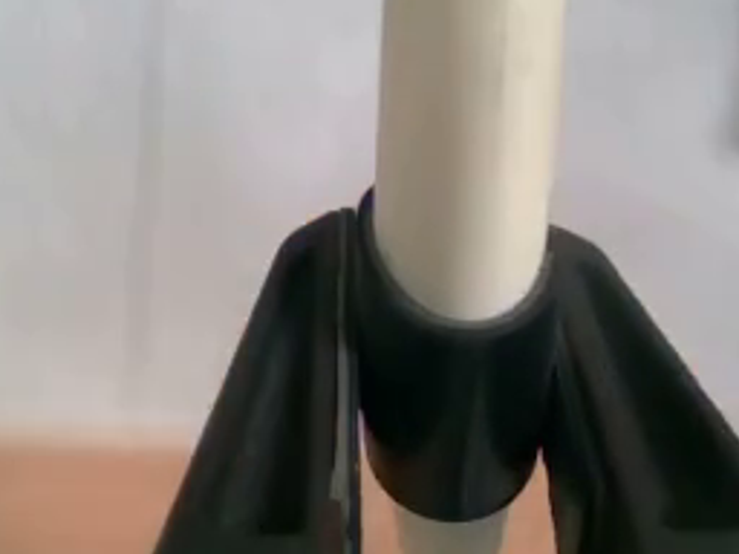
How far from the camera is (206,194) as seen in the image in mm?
645

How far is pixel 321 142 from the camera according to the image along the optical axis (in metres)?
0.64

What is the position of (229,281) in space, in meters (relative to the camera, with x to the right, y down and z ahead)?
(-0.102, 0.003, 0.685)

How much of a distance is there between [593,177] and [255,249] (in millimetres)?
254

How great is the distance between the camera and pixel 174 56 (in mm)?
589

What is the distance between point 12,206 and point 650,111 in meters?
0.45

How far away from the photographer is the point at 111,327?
690 mm

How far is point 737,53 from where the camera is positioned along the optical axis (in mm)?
663

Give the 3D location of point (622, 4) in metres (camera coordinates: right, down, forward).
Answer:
(0.169, -0.183, 0.627)

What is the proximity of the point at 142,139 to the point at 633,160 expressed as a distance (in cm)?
35.4

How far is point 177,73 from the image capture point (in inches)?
23.41

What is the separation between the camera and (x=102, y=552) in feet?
2.04

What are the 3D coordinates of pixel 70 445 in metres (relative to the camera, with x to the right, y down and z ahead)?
(-0.223, 0.126, 0.697)

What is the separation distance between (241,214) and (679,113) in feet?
1.07

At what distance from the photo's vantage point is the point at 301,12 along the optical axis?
23.17 inches

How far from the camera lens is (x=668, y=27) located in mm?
643
